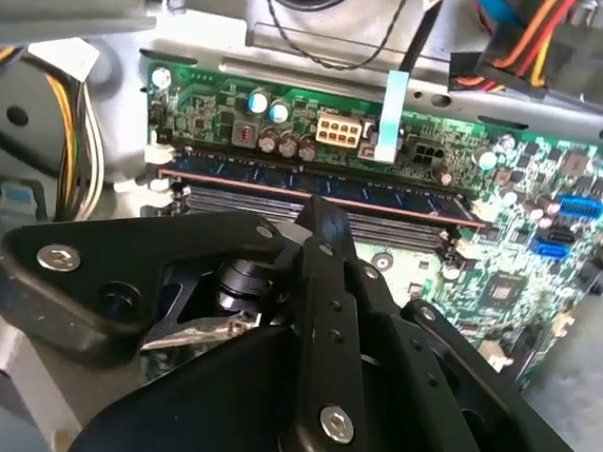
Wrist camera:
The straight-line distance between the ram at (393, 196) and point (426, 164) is 2.1 cm.
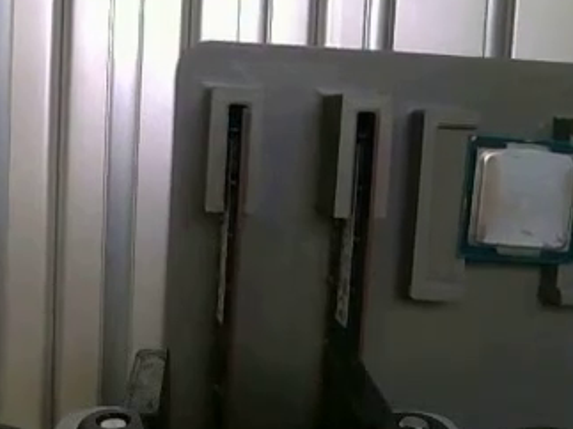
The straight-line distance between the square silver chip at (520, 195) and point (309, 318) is 7.4 cm.
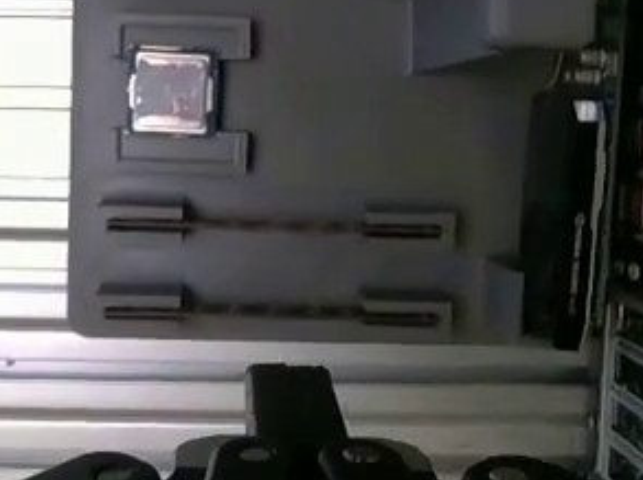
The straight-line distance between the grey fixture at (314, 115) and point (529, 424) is 16.8 cm.
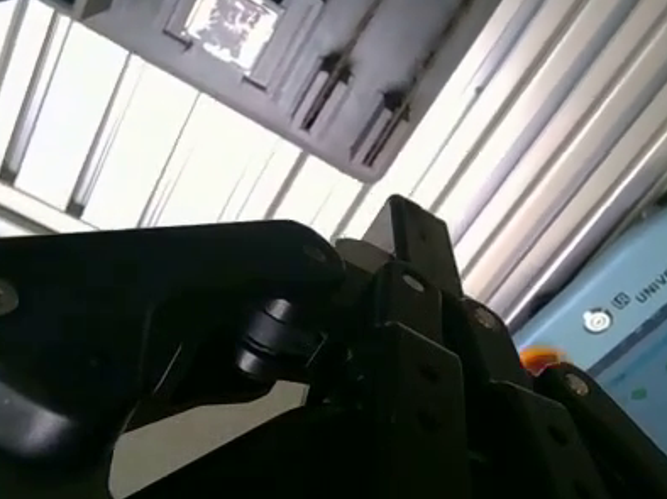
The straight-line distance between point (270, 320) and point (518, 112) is 28.3 cm.
